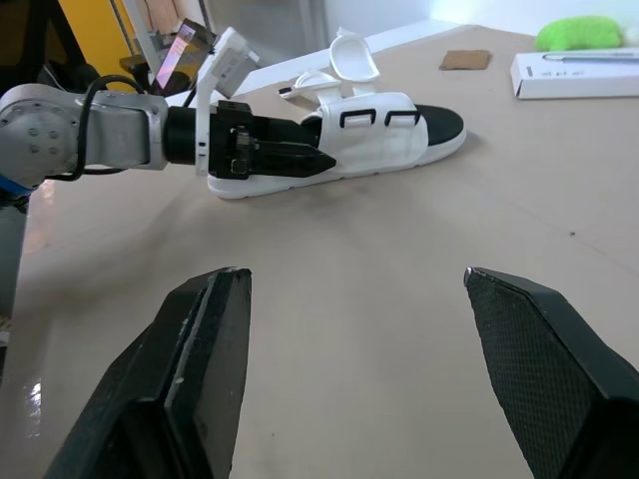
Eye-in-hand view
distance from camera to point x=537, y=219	28.7 centimetres
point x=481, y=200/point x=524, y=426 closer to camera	point x=524, y=426
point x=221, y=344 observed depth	6.8 centimetres
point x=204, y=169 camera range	31.6 centimetres
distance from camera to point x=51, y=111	27.8 centimetres
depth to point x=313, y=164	33.8 centimetres
